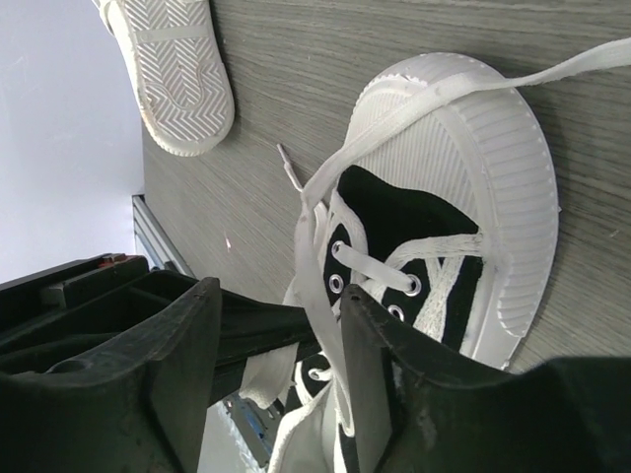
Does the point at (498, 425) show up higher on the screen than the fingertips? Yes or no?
no
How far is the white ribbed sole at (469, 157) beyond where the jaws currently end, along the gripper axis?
30 mm
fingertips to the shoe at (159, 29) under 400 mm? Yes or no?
yes
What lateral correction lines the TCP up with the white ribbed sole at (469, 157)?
64 mm right
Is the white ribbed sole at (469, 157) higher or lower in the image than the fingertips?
higher
